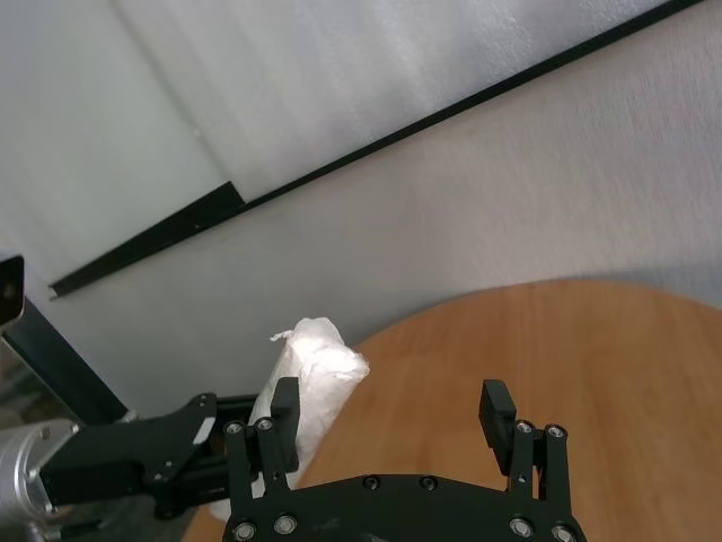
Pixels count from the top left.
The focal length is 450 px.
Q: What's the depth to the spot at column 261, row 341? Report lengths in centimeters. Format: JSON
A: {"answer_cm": 104.2}
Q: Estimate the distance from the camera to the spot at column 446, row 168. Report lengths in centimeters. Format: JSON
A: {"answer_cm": 54.6}
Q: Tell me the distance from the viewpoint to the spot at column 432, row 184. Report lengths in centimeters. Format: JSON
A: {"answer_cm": 56.8}
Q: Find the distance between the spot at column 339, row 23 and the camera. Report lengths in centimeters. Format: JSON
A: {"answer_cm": 48.4}
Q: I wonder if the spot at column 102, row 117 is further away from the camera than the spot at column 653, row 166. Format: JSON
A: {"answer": true}
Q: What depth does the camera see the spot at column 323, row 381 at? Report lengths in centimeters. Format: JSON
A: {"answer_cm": 24.7}
